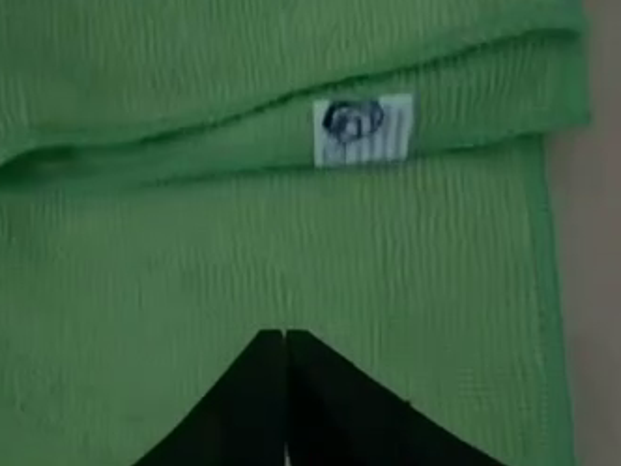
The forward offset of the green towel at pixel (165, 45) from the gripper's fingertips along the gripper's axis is 0.068 m.
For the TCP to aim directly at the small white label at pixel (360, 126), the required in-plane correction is 0.017 m right and 0.037 m up.
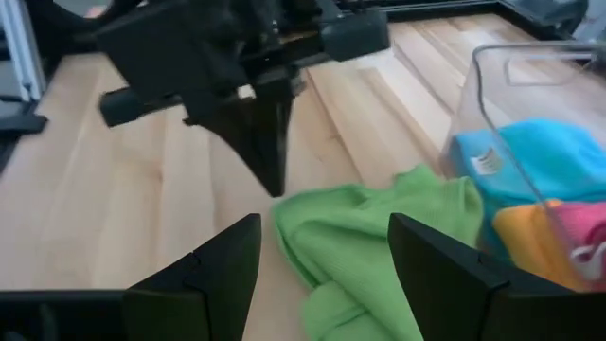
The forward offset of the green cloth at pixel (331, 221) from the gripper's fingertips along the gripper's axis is 0.103 m.
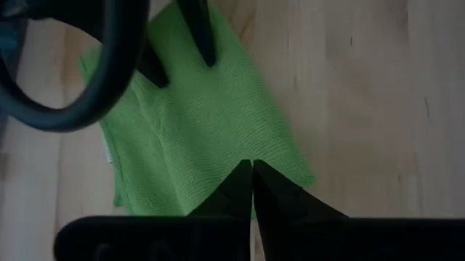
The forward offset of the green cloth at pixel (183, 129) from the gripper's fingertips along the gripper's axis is 0.063 m.
